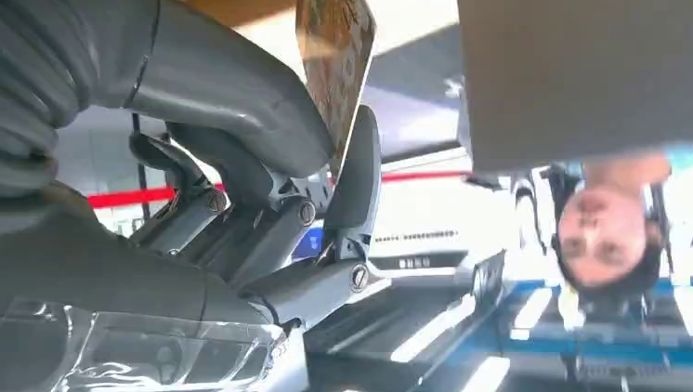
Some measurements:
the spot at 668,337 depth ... 3.58 m.
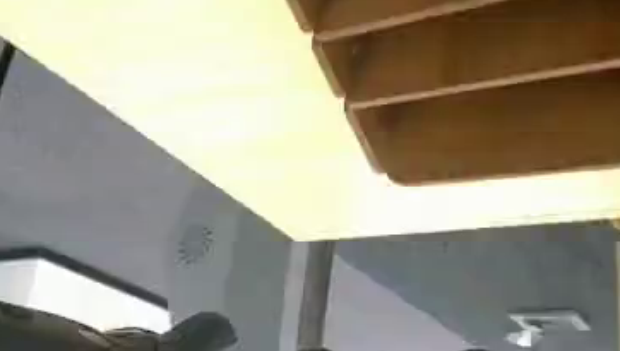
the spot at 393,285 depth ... 3.34 m.
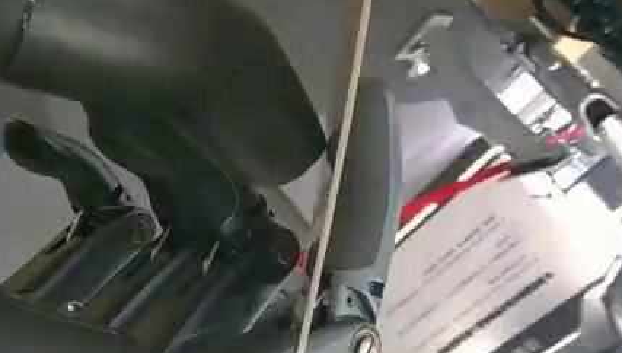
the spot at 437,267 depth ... 7.58 m.
